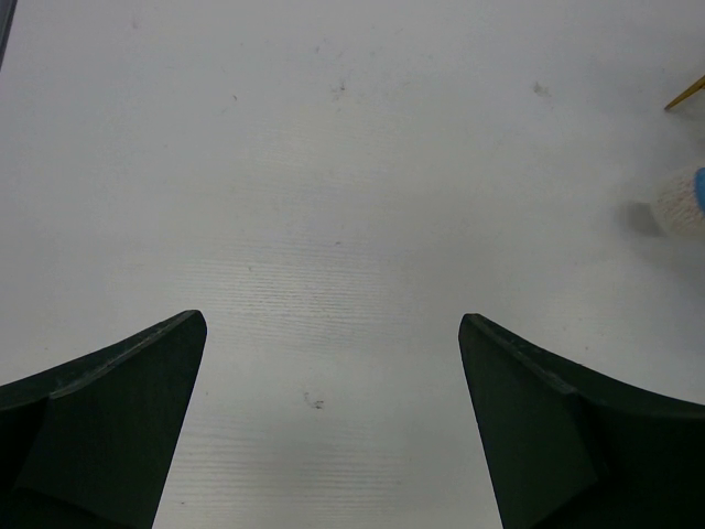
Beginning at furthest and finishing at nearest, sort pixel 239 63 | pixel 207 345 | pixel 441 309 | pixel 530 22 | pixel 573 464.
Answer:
1. pixel 530 22
2. pixel 239 63
3. pixel 441 309
4. pixel 207 345
5. pixel 573 464

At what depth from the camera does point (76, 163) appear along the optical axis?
13.65 inches

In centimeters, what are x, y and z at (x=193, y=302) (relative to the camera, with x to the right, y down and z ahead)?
(-12.1, 2.4, 33.6)

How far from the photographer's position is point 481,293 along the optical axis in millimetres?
363

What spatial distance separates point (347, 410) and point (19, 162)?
1.078 ft

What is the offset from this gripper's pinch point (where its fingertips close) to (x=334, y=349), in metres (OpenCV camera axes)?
(-0.005, 0.045, 0.191)

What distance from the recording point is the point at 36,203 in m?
0.337

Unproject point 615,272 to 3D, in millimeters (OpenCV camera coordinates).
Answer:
(238, 1, 380)

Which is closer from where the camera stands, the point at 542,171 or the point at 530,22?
the point at 542,171

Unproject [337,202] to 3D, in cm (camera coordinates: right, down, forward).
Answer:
(-0.9, -5.9, 36.5)

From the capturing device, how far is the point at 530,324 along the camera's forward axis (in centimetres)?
36.2

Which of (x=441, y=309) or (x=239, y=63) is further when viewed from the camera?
(x=239, y=63)

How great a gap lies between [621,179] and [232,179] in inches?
14.01

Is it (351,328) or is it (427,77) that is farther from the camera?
(427,77)

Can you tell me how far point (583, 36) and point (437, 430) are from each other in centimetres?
40.8

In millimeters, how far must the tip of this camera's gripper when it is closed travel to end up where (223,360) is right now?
208

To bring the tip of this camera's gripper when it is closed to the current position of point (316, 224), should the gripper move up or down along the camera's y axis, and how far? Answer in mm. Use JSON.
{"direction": "up", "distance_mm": 56}

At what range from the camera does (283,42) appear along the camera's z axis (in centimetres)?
38.9

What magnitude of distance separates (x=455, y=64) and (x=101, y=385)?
0.414m

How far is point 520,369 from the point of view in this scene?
0.319ft

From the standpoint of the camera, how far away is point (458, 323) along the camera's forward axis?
35.5cm

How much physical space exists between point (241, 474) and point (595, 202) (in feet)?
1.248

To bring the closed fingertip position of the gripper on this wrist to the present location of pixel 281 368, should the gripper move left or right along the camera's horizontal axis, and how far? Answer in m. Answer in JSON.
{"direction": "left", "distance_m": 0.046}

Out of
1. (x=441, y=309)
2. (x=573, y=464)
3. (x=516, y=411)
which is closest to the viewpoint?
(x=573, y=464)

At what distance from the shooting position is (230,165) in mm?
361

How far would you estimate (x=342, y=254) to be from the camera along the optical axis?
1.169ft

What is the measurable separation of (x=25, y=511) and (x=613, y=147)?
481 mm
